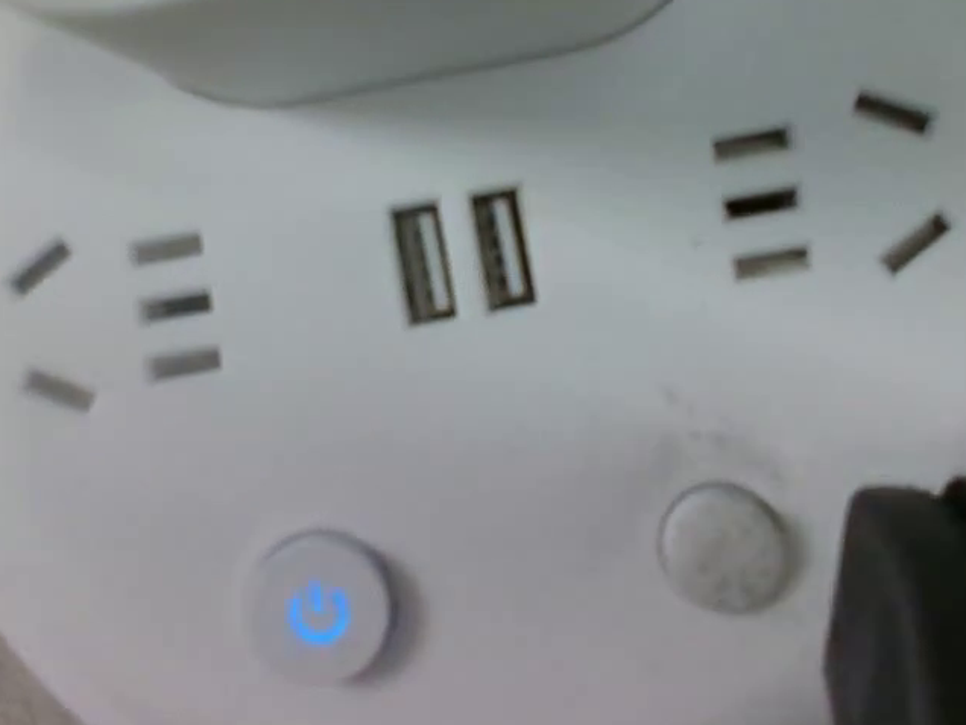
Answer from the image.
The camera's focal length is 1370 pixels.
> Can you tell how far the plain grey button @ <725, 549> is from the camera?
Around 6 inches.
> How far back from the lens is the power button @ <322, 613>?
About 6 inches.
